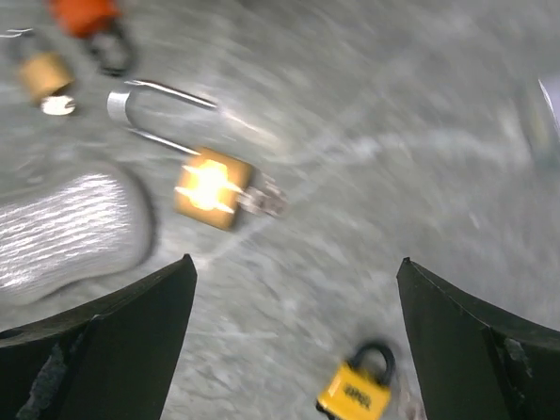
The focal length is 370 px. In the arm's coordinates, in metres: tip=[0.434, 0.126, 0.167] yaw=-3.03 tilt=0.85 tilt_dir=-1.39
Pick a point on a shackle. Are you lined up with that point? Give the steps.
Shackle: at (373, 346)
Where the gripper would land, going straight down: (318, 242)
Error right in the image ≈ 0.044 m
Error up in the image ≈ -0.081 m
Image right, in the arm's axes = (cos(yaw), sin(yaw)) = (cos(-3.03), sin(-3.03)) = (-0.994, -0.111)
Image up, in the arm's axes = (-sin(yaw), cos(yaw)) = (0.111, -0.994)
Move = error right · image right + error up · image up = 0.044 · (-0.994, -0.111) + (-0.081) · (0.111, -0.994) = (-0.053, 0.076) m
Target = tip + move = (0.434, 0.126) + (-0.053, 0.076) = (0.381, 0.202) m
Length of the move = √((-0.053)² + 0.076²) = 0.093 m
Lined up (within 0.02 m)? 0.093 ≥ 0.02, so no
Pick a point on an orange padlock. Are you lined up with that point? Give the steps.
Orange padlock: at (87, 19)
Where the gripper would land, going straight down: (318, 242)
Error right in the image ≈ -0.180 m
Error up in the image ≈ 0.176 m
Image right, in the arm's axes = (cos(yaw), sin(yaw)) = (cos(-3.03), sin(-3.03)) = (-0.994, -0.111)
Image up, in the arm's axes = (-sin(yaw), cos(yaw)) = (0.111, -0.994)
Move = error right · image right + error up · image up = -0.180 · (-0.994, -0.111) + 0.176 · (0.111, -0.994) = (0.198, -0.155) m
Target = tip + move = (0.434, 0.126) + (0.198, -0.155) = (0.632, -0.029) m
Length of the move = √(0.198² + (-0.155)²) = 0.251 m
Lined up (within 0.02 m)? 0.251 ≥ 0.02, so no
